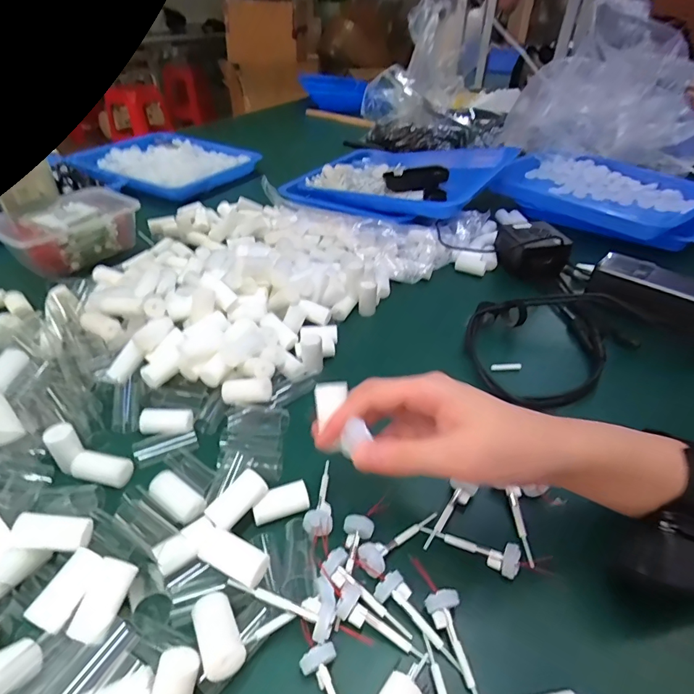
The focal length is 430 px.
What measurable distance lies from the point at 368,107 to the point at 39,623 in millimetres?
1173

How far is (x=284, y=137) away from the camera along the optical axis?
1.520 metres

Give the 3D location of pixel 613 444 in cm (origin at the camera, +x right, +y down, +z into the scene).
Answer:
(15.3, 5.6, 24.9)

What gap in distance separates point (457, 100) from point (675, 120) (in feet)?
2.297

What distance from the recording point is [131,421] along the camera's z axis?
1.249 feet

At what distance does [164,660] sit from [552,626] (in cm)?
24.3

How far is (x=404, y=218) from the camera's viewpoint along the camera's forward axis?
68.5cm

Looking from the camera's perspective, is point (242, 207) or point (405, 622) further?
point (242, 207)

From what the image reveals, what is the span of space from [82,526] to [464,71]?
159.5 cm

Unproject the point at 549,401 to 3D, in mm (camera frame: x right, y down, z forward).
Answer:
(193, 52, 413)

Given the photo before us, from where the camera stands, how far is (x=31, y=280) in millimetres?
578

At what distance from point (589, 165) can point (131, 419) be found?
0.901 m

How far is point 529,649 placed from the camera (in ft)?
0.942

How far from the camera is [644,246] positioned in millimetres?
676

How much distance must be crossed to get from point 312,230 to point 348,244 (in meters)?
0.060

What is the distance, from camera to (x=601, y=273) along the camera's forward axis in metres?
0.526

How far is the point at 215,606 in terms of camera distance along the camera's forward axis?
0.813 ft

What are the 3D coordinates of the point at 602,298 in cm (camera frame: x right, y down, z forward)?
(29.5, -5.6, 50.2)

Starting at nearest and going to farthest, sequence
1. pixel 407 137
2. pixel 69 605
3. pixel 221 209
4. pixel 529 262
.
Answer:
pixel 69 605, pixel 529 262, pixel 221 209, pixel 407 137

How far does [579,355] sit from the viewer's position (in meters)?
0.485

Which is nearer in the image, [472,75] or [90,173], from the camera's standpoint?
[90,173]

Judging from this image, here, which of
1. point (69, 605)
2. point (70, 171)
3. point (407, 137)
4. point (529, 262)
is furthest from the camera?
point (407, 137)

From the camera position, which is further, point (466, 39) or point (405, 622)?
point (466, 39)
